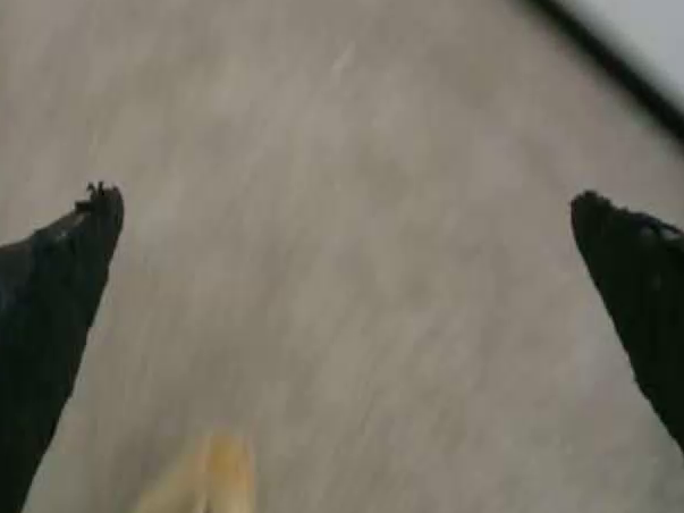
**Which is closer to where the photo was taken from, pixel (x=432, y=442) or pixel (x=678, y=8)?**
Weighing pixel (x=432, y=442) against pixel (x=678, y=8) for camera distance, the nearer is pixel (x=432, y=442).

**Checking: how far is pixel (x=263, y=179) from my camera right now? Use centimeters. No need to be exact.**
The range from the camera to pixel (x=263, y=179) is 48 cm.

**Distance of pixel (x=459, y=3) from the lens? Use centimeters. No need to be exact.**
The range from the camera to pixel (x=459, y=3) is 84 cm.

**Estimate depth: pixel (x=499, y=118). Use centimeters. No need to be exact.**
Pixel (x=499, y=118) sits 72 cm from the camera.

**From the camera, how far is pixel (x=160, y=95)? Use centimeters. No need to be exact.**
The distance from the camera to pixel (x=160, y=95) is 47 cm.

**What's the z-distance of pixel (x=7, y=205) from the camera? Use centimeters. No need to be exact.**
Along the camera's viewing axis, pixel (x=7, y=205) is 36 cm out.

